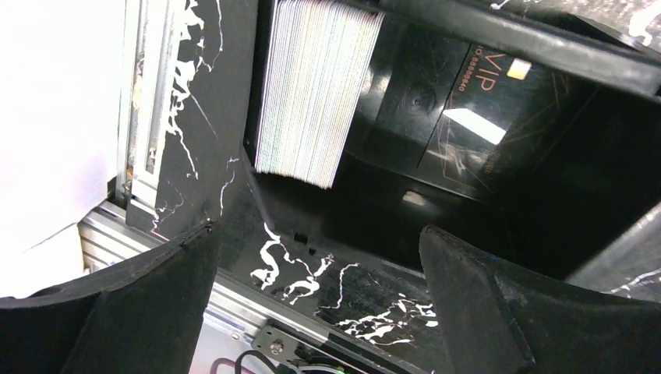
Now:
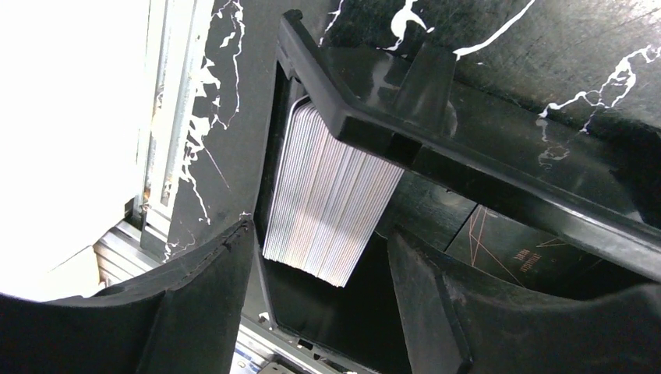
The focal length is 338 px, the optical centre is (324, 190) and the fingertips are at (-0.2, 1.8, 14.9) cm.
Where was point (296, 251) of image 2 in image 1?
[286, 158]
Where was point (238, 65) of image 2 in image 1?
[220, 2]
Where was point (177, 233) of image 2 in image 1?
[165, 195]
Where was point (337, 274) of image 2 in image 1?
[324, 175]
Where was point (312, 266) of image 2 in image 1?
[301, 171]
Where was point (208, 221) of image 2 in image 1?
[196, 175]
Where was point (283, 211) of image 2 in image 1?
[271, 119]
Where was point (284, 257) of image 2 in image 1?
[275, 167]
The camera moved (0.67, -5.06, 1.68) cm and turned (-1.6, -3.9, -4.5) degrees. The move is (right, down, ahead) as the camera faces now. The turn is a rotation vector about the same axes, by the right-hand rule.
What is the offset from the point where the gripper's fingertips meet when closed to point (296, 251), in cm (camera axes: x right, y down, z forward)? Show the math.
Same point in image 1: (286, 158)
Lens distortion: small
With the camera's turn undone = (286, 158) rotated by (1.6, 3.9, 4.5) degrees = (312, 147)
Shift in y = 147 − 251 = -104 px
Pixels from centre = 147 − 190 = -43 px
Depth = (focal length × move down − pixels from centre × move ahead) / shift = (338 × (-5.06) − (-43) × 1.68) / (-104) = (-1710.28 − (-72.24)) / (-104) = -1638.04 / (-104) = 15.8 cm
Right of the camera = (x − centre x) × depth / focal length = (296 − 324) × 15.8 / 338 = -1.3 cm
Down from the camera = (y − centre y) × depth / focal length = (251 − 190) × 15.8 / 338 = 2.9 cm
From the fingertips = (right, down, depth) − fingertips = (-1.3, 2.9, 15.8) − (-0.2, 1.8, 14.9) = (-1.1, 1.1, 0.9) cm
Between the fingers? maybe
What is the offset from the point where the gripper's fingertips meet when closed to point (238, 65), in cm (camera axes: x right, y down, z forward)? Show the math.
Same point in image 1: (220, 2)
Lens distortion: small
With the camera's turn undone = (220, 2) rotated by (1.6, 3.9, 4.5) degrees = (259, -14)
Shift in y = -14 − 65 = -79 px
Pixels from centre = -14 − 190 = -204 px
Depth = (focal length × move down − pixels from centre × move ahead) / shift = (338 × (-5.06) − (-204) × 1.68) / (-79) = (-1710.28 − (-342.72)) / (-79) = -1367.56 / (-79) = 17.3 cm
Right of the camera = (x − centre x) × depth / focal length = (238 − 324) × 17.3 / 338 = -4.4 cm
Down from the camera = (y − centre y) × depth / focal length = (65 − 190) × 17.3 / 338 = -6.4 cm
From the fingertips = (right, down, depth) − fingertips = (-4.4, -6.4, 17.3) − (-0.2, 1.8, 14.9) = (-4.2, -8.2, 2.4) cm
Between the fingers? no
